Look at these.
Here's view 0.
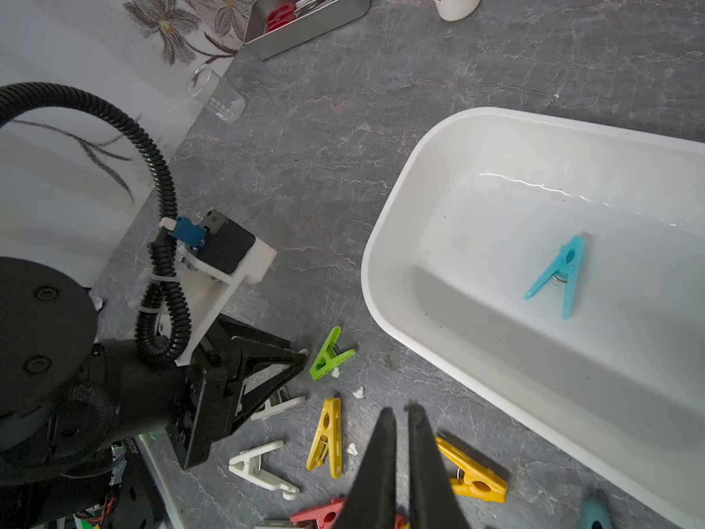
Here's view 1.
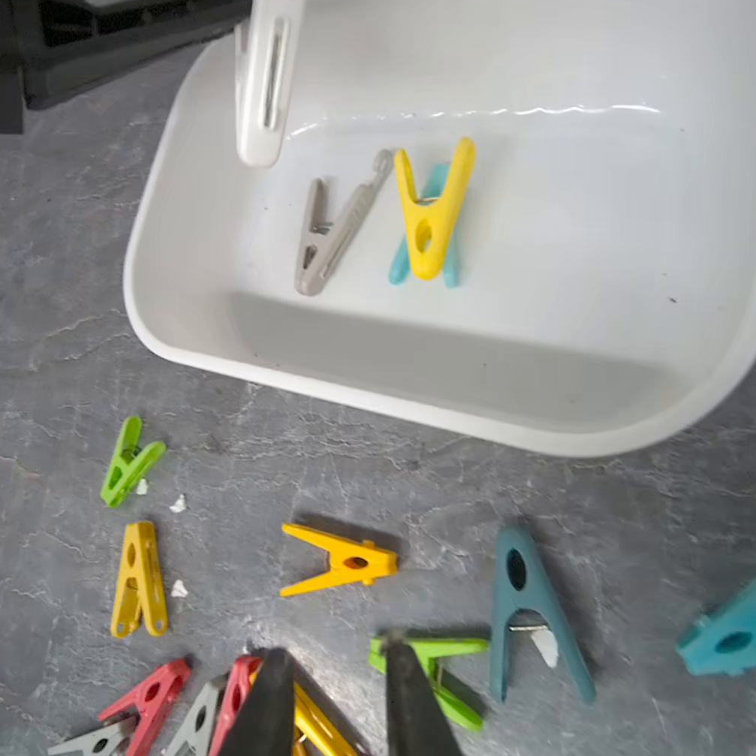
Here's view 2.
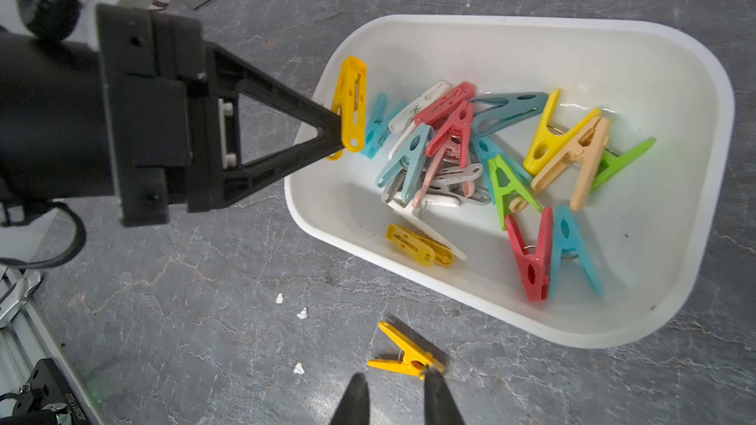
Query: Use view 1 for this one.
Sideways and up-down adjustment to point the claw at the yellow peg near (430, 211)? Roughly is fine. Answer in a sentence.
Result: Move 2 inches right and 2 inches up.
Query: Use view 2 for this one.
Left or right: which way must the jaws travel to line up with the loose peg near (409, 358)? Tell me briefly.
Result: Right, no doubt.
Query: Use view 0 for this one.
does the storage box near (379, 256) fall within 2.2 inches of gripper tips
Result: No
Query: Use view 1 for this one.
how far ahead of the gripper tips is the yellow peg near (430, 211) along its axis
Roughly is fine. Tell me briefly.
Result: Approx. 6 inches.
